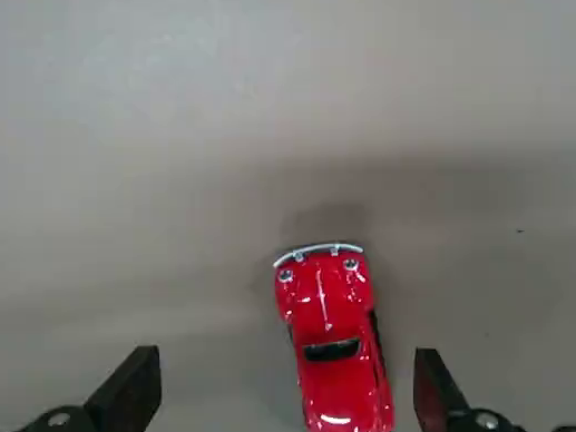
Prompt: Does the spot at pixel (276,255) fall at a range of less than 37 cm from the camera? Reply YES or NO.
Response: YES

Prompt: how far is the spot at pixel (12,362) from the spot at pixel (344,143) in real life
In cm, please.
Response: 22.0 cm

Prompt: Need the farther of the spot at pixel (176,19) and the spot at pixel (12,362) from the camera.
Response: the spot at pixel (12,362)

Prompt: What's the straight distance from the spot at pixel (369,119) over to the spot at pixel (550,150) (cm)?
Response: 8.7 cm

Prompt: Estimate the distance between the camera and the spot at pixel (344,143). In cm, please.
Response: 20.3 cm

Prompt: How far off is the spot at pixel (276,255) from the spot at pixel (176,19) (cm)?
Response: 12.0 cm

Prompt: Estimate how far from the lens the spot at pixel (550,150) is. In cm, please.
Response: 19.5 cm

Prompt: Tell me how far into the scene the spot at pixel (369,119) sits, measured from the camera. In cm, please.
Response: 20.0 cm

